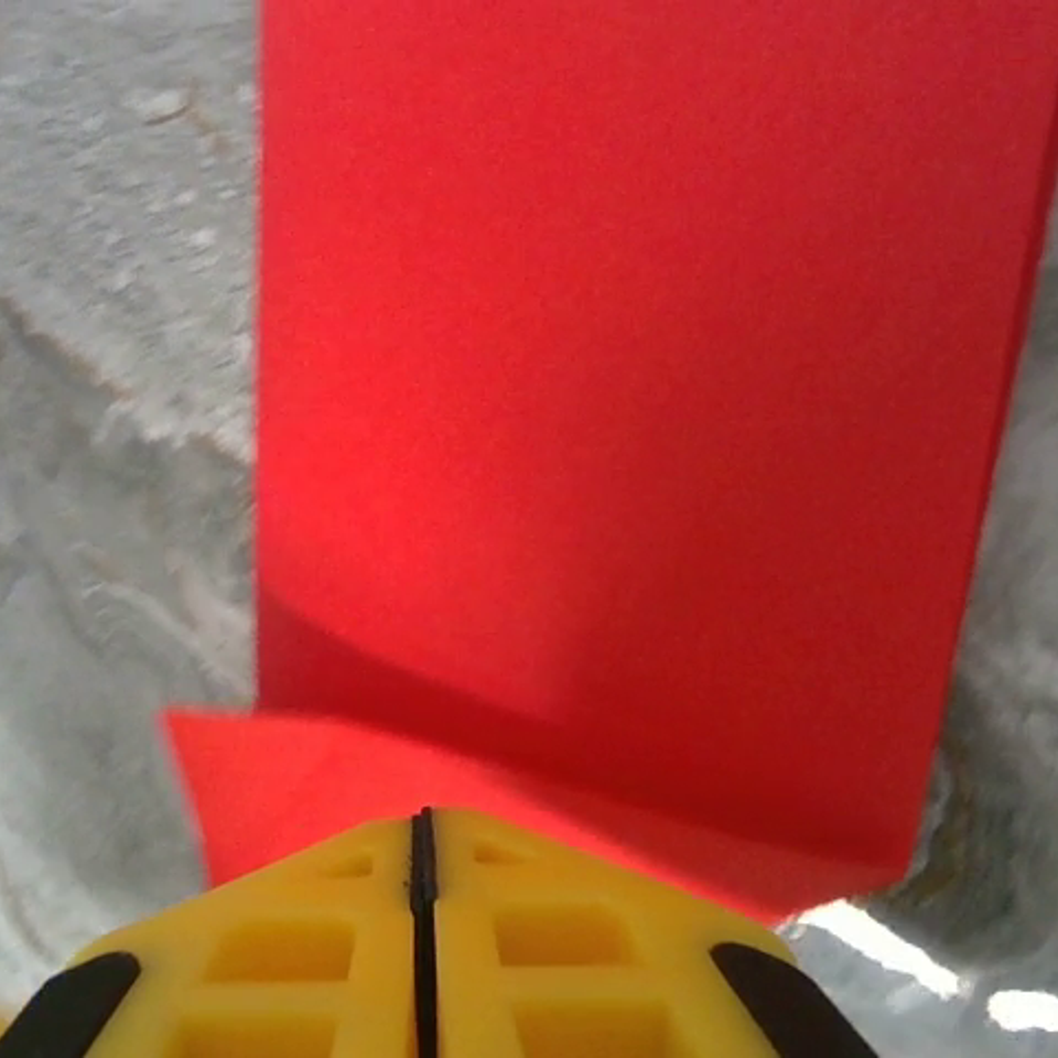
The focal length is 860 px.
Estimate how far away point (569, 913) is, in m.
0.072
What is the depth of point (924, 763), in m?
0.087
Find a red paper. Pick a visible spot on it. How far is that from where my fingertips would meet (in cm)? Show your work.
Where the fingertips would meet: at (422, 855), depth ≈ 9.3 cm
Red paper: at (642, 298), depth ≈ 9.7 cm
Forward = object depth − fingertip depth = 9.7 − 9.3 = 0.4 cm
Right of the fingertips ≈ 2.5 cm
Down from the fingertips ≈ -6.2 cm
Distance = √(forward² + right² + down²) = √(0.4² + 2.5² + (-6.2)²) = 6.7 cm
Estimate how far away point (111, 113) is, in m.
0.147
